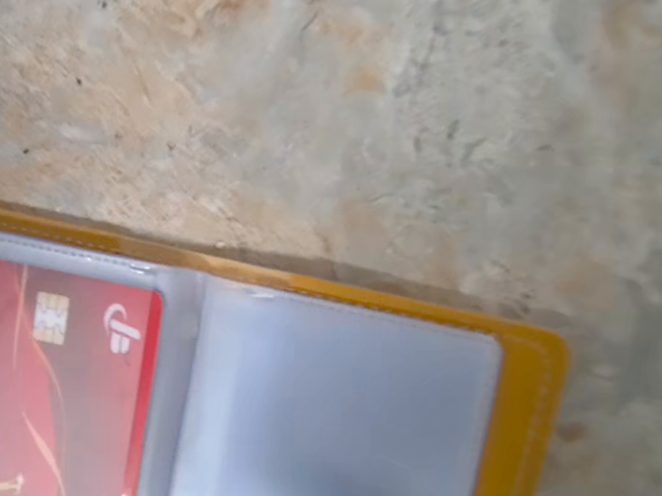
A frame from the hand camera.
The surface at (585, 108) to the surface at (151, 36), how far? -> 0.097 m
Please tell me the depth of the surface at (7, 233) as seen from the camera. -> 0.137 m
Looking at this photo, what's the depth of the surface at (456, 224)? -> 0.143 m
Say the depth of the surface at (372, 5). -> 0.145 m
Depth reading at the surface at (196, 251)? -> 0.143 m
what depth is the surface at (132, 106) at -> 0.147 m
